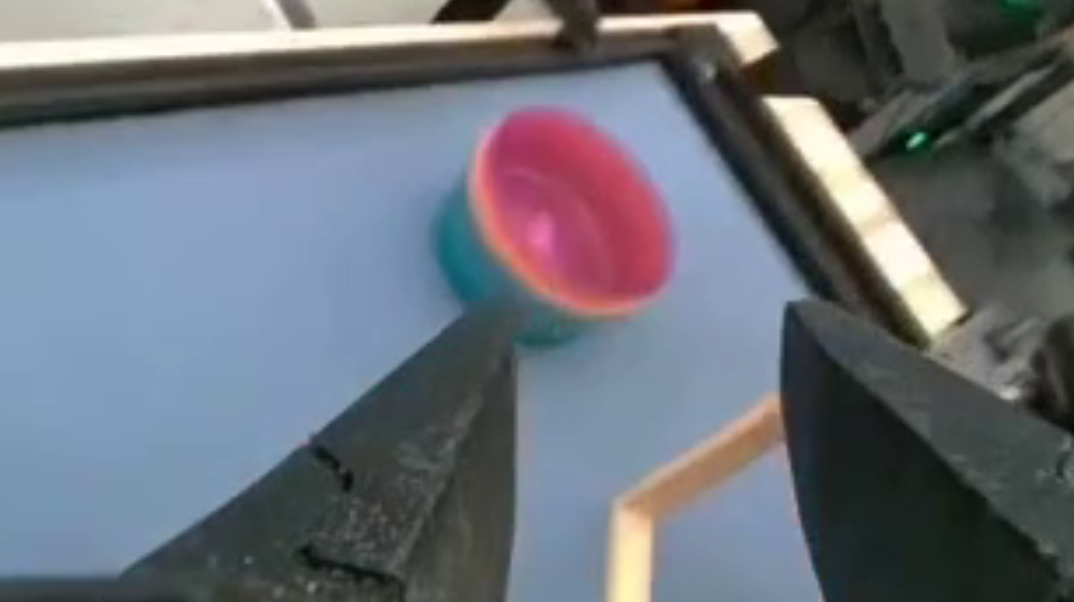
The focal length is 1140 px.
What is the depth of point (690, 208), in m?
0.77
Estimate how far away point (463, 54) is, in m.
0.71
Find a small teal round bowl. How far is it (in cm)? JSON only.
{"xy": [550, 215], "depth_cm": 63.8}
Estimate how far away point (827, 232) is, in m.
0.85
